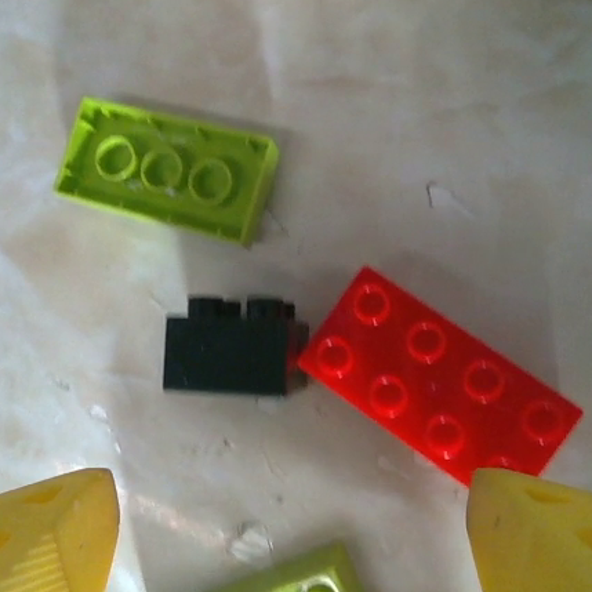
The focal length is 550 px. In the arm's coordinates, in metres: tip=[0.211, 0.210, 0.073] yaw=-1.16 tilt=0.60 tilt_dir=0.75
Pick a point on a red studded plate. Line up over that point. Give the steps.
Red studded plate: pixel (407, 367)
Spot straight below the gripper: (341, 438)
Error right in the image ≈ 0.019 m
Error up in the image ≈ 0.021 m
Image right, in the arm's axes = (cos(yaw), sin(yaw)) = (cos(-1.16), sin(-1.16)) = (0.399, -0.917)
Image up, in the arm's axes = (-sin(yaw), cos(yaw)) = (0.917, 0.399)
Move = error right · image right + error up · image up = 0.019 · (0.399, -0.917) + 0.021 · (0.917, 0.399) = (0.027, -0.009) m
New position = tip + move = (0.211, 0.210) + (0.027, -0.009) = (0.238, 0.201) m
Distance to move = √(0.027² + (-0.009)²) = 0.028 m
Lined up to begin with (within 0.02 m)? 0.028 ≥ 0.02, so no
